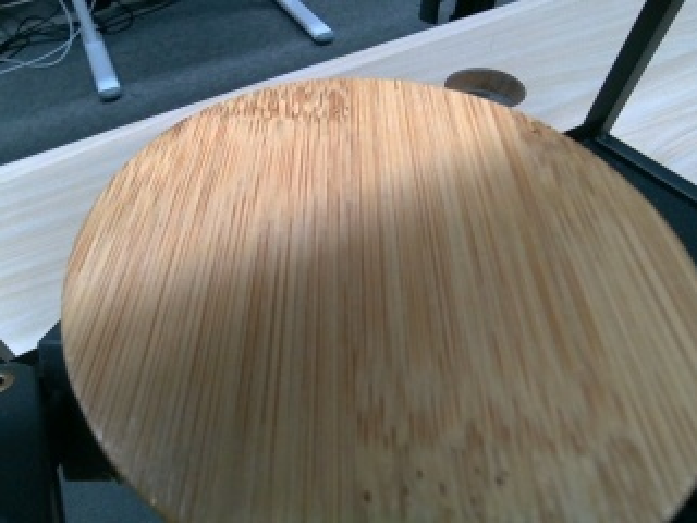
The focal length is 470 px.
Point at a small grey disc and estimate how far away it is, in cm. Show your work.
Position in the image: (491, 83)
Edges: (454, 73), (527, 95)
Apparent size = sqrt((527 - 454)^2 + (95 - 73)^2) = 76 px
Physical size ≈ 4.9 cm
Distance = focal length * physical size / apparent size = 470 * 4.9 / 76 = 30.3 cm
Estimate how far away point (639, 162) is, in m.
0.223
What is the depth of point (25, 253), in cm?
23.4
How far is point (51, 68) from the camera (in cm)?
158.4
